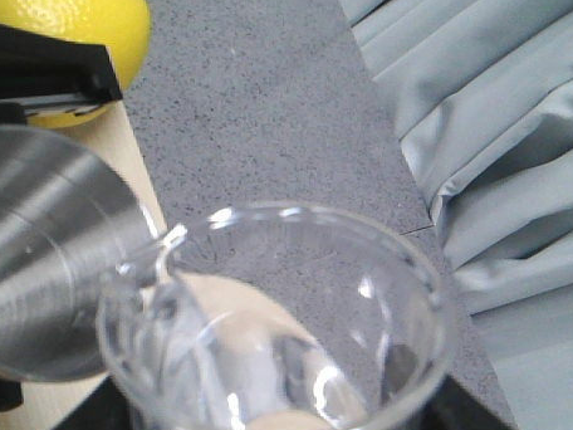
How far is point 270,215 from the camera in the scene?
0.341 ft

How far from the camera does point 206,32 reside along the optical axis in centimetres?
41.1

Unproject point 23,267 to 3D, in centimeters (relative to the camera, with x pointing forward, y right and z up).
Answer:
(12.1, -5.2, -1.0)

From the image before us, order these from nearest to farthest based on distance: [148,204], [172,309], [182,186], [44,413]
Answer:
[172,309] < [44,413] < [148,204] < [182,186]

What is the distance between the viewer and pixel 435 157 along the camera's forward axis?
557 mm

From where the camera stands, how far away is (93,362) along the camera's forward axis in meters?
0.110

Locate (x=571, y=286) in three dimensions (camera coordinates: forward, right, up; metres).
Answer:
(0.523, 0.240, -0.060)

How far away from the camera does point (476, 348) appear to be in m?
0.530

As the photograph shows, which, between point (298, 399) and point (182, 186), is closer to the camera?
point (298, 399)

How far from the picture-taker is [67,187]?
120 millimetres

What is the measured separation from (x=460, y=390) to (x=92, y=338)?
0.219 feet

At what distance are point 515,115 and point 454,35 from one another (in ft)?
0.288

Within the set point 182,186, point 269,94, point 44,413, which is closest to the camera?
point 44,413

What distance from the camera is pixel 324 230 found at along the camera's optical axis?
0.104m

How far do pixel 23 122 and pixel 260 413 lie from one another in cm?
9.2

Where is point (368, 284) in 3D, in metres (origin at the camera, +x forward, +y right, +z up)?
(0.105, 0.014, -0.012)

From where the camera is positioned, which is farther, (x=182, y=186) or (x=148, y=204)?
(x=182, y=186)

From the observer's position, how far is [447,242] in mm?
557

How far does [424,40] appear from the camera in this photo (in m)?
0.542

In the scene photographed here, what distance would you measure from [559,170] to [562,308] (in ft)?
0.418

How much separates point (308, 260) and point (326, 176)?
1.150 feet

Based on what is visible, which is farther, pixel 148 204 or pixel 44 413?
pixel 148 204

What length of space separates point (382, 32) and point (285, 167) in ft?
0.742
